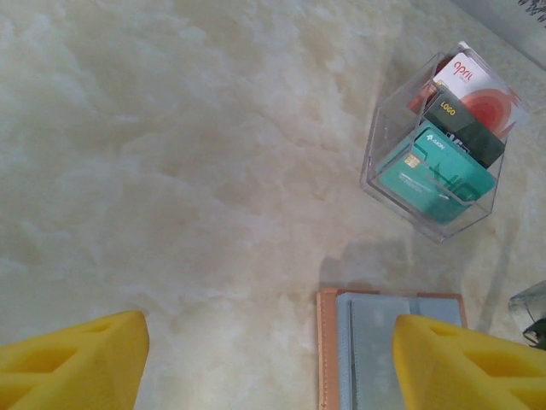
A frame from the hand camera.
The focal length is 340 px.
The spot at pixel (361, 322) appears at a camera distance of 224 mm.
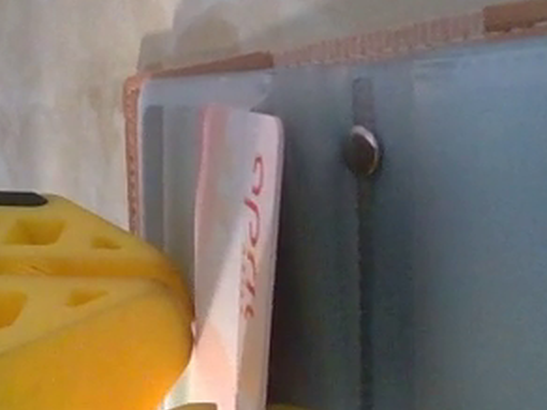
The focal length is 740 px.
The spot at pixel (261, 21) appears at a camera distance of 121 mm.
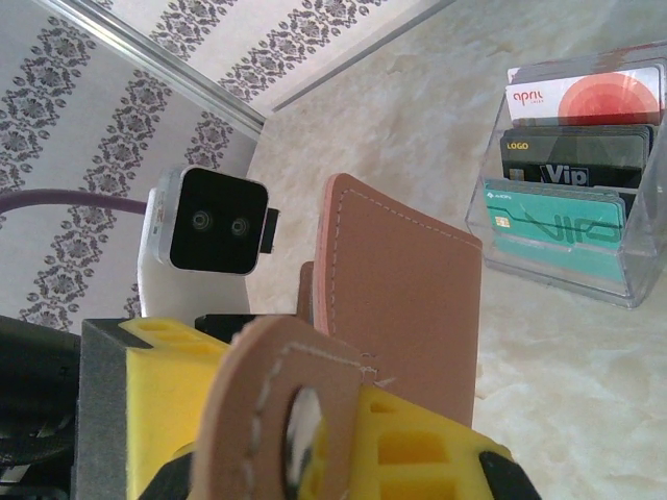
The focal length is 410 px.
The spot at pixel (644, 476) appears at a camera distance of 205 mm.
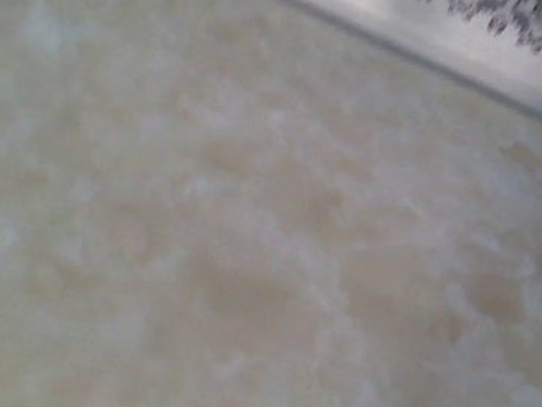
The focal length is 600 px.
The spot at pixel (61, 202) appears at a camera distance of 296 mm.
